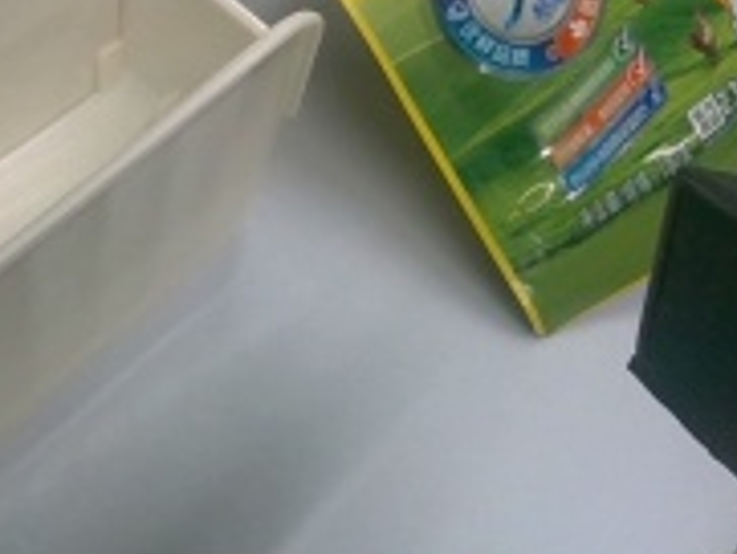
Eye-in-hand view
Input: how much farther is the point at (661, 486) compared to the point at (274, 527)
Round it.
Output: By about 3 centimeters.
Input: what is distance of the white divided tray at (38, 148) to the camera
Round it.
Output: The depth is 21 centimeters.
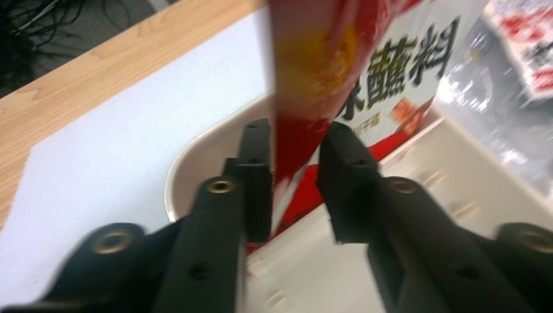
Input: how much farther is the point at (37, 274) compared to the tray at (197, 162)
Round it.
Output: By about 7 centimeters.
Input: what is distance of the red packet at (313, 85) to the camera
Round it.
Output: The depth is 8 centimeters.
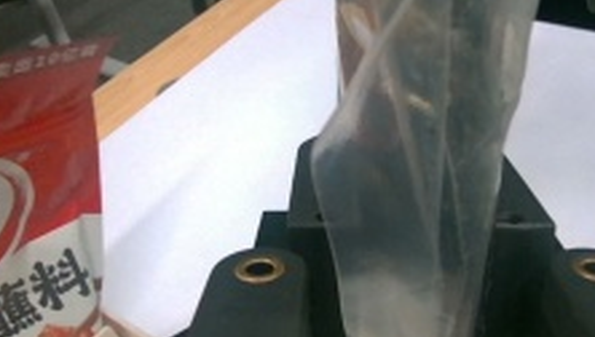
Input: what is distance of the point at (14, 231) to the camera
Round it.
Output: The depth is 27 centimeters.
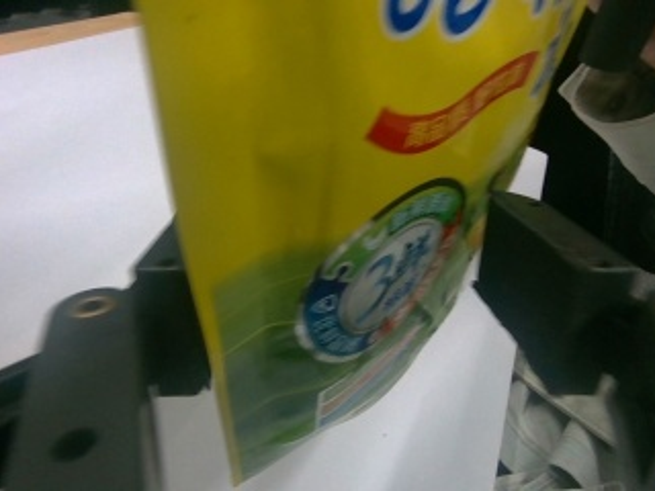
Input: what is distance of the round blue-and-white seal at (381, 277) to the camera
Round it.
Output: The depth is 9 centimeters.
